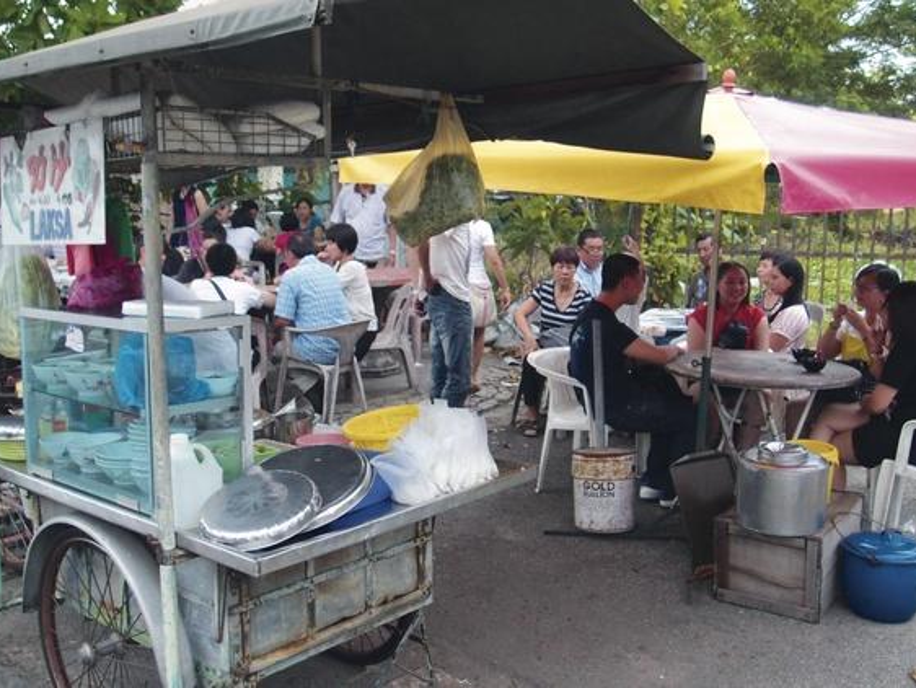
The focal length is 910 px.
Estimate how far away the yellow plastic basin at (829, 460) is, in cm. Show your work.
Edge pixels: (794, 441), (830, 498)
Real size ~ 32.6 cm
Size in pixels = sqrt((830 - 794)**2 + (498 - 441)**2) = 67 px
Distance = focal length * real size / size in pixels = 910 * 32.6 / 67 = 442.8 cm
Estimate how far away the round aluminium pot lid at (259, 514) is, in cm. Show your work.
Edge pixels: (210, 539), (311, 480)
Real size ~ 34.8 cm
Size in pixels = sqrt((311 - 210)**2 + (539 - 480)**2) = 117 px
Distance = focal length * real size / size in pixels = 910 * 34.8 / 117 = 270.7 cm
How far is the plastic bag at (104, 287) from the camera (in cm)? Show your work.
Edge pixels: (66, 307), (141, 275)
Real size ~ 30.5 cm
Size in pixels = sqrt((141 - 66)**2 + (307 - 275)**2) = 82 px
Distance = focal length * real size / size in pixels = 910 * 30.5 / 82 = 338.5 cm
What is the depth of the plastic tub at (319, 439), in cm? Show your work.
Edge pixels: (295, 440), (348, 439)
Real size ~ 21.0 cm
Size in pixels = sqrt((348 - 295)**2 + (440 - 439)**2) = 53 px
Distance = focal length * real size / size in pixels = 910 * 21.0 / 53 = 360.6 cm
